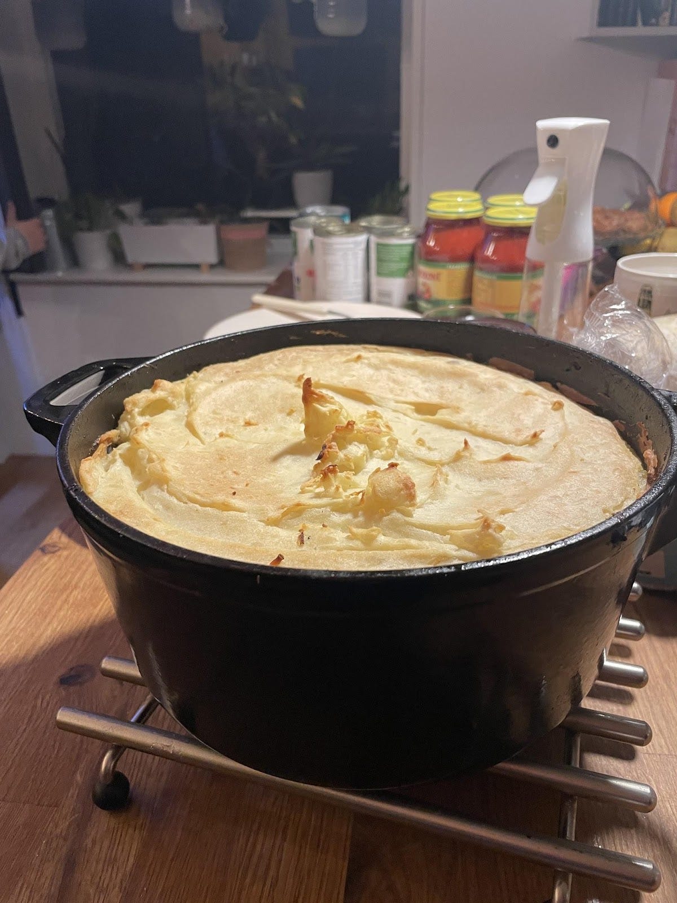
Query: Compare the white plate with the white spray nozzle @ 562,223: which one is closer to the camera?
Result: the white spray nozzle
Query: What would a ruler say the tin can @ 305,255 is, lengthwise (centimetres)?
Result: 10.8 centimeters
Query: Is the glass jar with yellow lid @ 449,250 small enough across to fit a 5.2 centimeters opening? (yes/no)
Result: no
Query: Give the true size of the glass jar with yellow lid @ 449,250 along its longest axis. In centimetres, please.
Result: 13.7 centimeters
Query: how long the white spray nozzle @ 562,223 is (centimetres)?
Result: 21.8 centimeters
